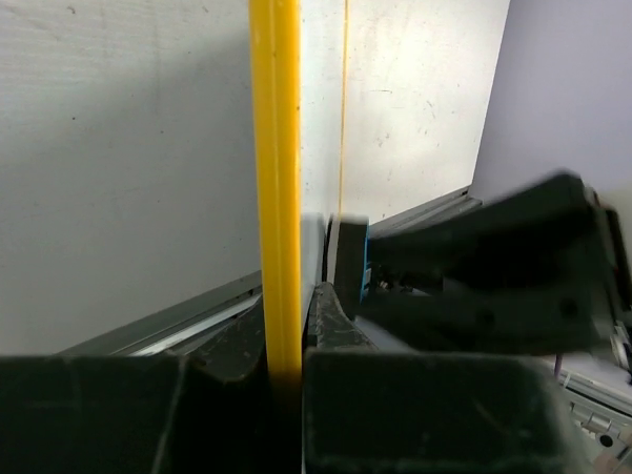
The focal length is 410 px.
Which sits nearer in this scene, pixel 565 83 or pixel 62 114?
pixel 62 114

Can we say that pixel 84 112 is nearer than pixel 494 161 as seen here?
Yes

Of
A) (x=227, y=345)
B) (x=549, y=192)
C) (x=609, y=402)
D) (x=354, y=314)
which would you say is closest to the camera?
(x=227, y=345)

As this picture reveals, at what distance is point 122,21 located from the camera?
0.222m

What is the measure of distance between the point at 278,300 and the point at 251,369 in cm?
1.3

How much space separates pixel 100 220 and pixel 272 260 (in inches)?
8.49

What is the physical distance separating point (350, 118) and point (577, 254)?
0.907ft

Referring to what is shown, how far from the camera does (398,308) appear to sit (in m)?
0.200

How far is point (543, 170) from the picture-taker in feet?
2.378

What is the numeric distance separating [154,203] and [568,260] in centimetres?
23.6

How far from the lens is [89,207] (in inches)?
9.34

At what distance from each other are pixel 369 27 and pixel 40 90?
0.963 ft

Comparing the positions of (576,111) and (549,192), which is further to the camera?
(576,111)

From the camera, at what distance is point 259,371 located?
7.2 centimetres

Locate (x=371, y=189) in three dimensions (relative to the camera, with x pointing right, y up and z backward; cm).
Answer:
(6.5, 5.5, -48.2)

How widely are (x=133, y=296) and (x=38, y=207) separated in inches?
3.38

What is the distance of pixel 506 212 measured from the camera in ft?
0.636

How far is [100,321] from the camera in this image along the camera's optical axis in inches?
10.38

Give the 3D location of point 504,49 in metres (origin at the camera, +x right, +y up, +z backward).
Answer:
(0.324, 0.322, -0.708)

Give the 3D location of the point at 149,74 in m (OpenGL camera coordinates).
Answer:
(-0.098, 0.096, -0.242)

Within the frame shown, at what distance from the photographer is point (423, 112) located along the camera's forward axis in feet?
1.725

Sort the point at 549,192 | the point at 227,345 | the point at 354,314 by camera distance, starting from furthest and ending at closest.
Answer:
1. the point at 354,314
2. the point at 549,192
3. the point at 227,345

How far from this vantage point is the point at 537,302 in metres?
0.170
